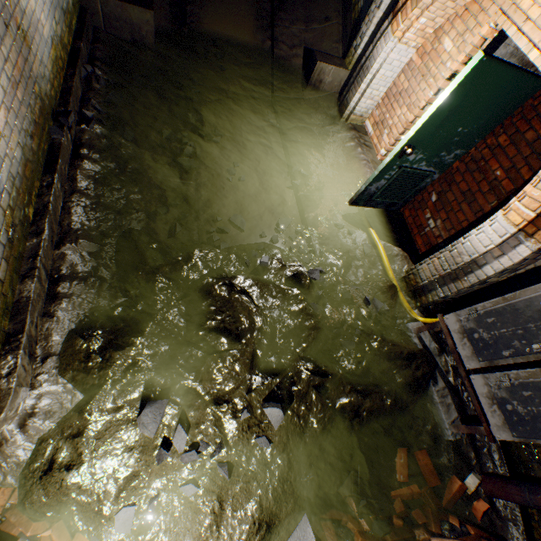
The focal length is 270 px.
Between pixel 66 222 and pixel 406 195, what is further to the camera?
pixel 406 195

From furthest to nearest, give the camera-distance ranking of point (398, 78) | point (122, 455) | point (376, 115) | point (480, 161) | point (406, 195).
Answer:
1. point (376, 115)
2. point (398, 78)
3. point (406, 195)
4. point (480, 161)
5. point (122, 455)

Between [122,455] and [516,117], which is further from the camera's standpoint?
[516,117]

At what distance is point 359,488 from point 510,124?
14.1 ft

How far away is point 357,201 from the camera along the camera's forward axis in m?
4.09

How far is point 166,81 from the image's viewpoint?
4.53 metres

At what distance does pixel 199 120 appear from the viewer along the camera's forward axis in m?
4.58

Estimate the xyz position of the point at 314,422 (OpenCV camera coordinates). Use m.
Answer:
(0.43, 1.49, 2.65)

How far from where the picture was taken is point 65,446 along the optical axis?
6.25 ft

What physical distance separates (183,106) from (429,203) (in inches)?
164

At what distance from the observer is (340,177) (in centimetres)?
474

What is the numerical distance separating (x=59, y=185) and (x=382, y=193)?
13.0ft

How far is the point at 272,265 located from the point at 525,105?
3230mm

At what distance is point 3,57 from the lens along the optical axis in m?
1.95

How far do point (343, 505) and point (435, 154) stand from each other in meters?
4.15

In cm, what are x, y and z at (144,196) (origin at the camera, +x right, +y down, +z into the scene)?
(-159, -93, 340)

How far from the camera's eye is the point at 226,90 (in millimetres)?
5168

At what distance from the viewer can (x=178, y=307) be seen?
2.87m

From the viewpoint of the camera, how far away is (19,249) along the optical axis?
2.13 m

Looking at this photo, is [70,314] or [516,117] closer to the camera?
[70,314]

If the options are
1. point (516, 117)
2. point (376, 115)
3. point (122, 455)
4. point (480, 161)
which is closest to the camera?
point (122, 455)

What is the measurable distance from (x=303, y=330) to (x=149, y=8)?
507 centimetres

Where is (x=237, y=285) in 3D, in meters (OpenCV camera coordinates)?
(-0.37, 0.16, 2.96)
